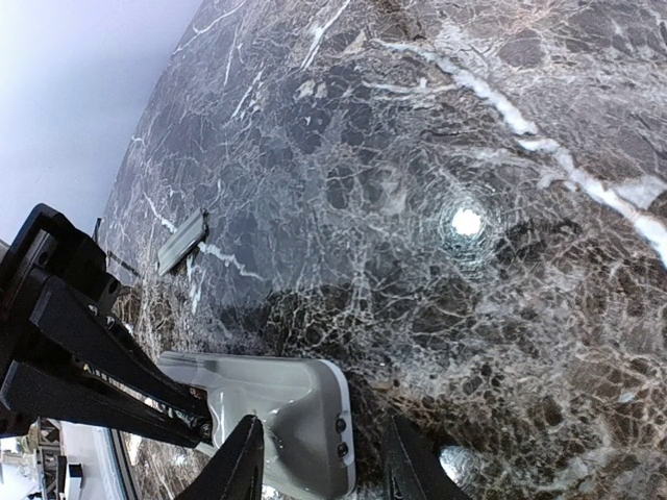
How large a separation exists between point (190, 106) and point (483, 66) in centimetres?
29.4

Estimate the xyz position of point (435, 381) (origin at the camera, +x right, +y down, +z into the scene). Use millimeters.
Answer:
(31, 36, 92)

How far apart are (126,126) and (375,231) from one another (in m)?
0.61

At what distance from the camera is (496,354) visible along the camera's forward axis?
82 millimetres

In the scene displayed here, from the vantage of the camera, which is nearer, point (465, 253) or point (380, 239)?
point (465, 253)

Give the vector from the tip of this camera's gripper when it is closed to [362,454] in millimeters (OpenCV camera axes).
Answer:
(12, 14, 8)

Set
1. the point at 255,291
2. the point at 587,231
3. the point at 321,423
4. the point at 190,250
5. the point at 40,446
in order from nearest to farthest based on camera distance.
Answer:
1. the point at 587,231
2. the point at 321,423
3. the point at 255,291
4. the point at 190,250
5. the point at 40,446

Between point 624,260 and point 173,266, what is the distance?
243 mm

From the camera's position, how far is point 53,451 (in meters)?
2.20

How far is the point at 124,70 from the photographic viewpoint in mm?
498

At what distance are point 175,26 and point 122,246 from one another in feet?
1.31

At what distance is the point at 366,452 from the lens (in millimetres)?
101

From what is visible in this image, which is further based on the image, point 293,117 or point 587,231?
point 293,117

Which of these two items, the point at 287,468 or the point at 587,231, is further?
the point at 287,468

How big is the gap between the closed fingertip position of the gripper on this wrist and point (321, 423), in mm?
3

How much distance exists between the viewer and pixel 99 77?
0.48 m

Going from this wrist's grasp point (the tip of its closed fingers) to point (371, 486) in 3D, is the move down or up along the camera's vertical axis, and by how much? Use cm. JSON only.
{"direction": "down", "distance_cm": 2.3}

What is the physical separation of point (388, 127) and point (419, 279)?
0.194 feet

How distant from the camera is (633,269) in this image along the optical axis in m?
0.06

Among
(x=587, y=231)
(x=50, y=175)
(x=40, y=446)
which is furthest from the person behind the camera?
(x=40, y=446)

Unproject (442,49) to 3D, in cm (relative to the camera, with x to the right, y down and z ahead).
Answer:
(4.5, -7.6, 11.5)

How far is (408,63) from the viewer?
0.412ft

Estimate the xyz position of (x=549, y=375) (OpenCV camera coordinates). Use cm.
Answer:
(5.4, 3.0, 7.0)

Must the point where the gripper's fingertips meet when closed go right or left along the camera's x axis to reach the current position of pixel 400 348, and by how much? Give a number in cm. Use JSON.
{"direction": "right", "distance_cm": 2.3}

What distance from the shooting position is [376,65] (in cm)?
13.8

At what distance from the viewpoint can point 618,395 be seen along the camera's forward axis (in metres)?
0.06

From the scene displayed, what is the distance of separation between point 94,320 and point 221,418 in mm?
59
